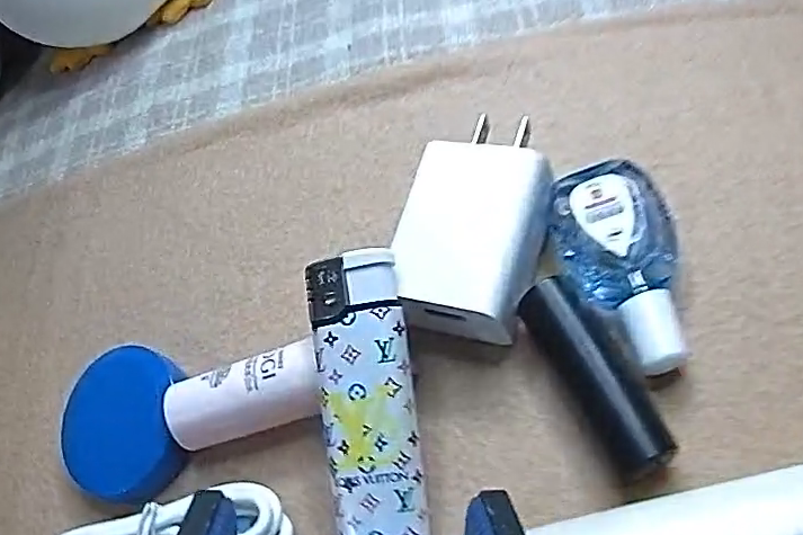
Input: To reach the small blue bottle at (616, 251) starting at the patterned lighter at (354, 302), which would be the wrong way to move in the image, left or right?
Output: left
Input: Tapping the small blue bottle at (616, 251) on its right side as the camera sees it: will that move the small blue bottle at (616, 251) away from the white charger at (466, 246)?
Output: no
